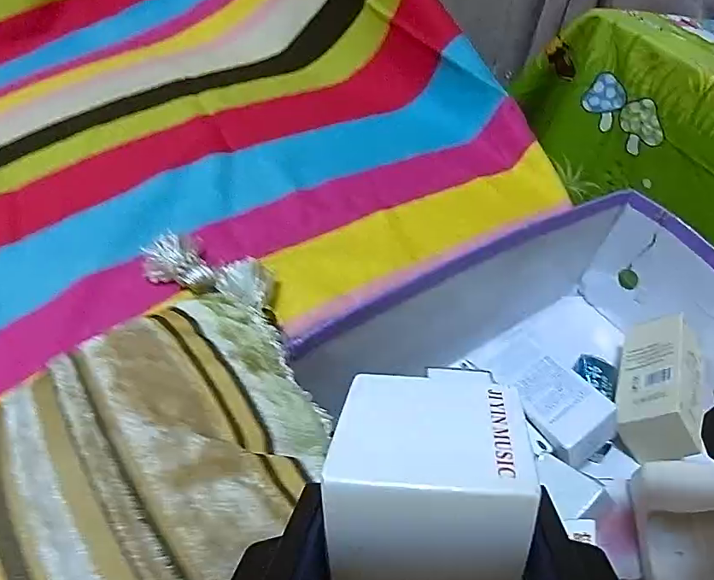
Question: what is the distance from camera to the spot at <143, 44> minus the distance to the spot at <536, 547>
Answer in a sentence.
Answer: Behind the spot at <536, 547>, at a greater camera distance, sits the spot at <143, 44>, by 16.1 in.

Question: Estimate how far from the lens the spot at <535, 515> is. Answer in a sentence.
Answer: The range from the camera to the spot at <535, 515> is 3.3 in.

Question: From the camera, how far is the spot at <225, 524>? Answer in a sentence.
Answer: The estimated depth of the spot at <225, 524> from the camera is 4.4 in.

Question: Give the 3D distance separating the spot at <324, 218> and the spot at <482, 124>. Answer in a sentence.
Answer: As the crow flies, the spot at <324, 218> to the spot at <482, 124> is 6.5 in.

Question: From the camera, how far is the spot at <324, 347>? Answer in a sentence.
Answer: The distance between the lens and the spot at <324, 347> is 9.5 in.

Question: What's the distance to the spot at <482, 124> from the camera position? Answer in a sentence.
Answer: The photo places the spot at <482, 124> at a depth of 15.0 in.

